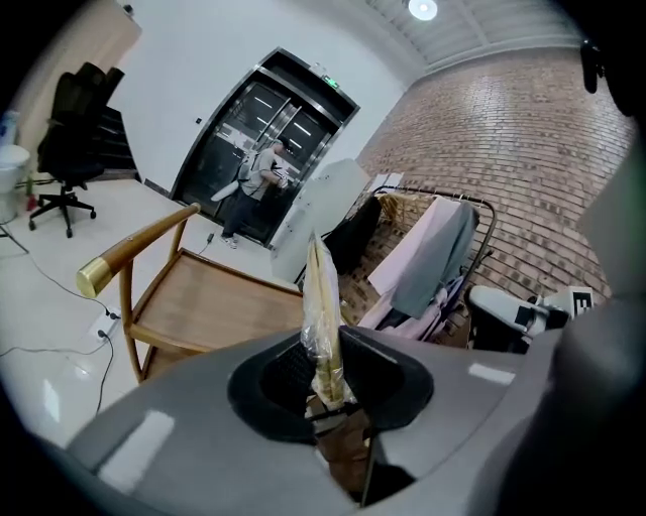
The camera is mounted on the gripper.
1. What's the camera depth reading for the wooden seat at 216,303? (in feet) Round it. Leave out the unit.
1
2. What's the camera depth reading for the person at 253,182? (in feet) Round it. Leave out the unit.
5
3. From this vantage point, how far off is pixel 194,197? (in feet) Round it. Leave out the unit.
7
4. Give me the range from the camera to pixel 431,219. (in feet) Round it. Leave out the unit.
2
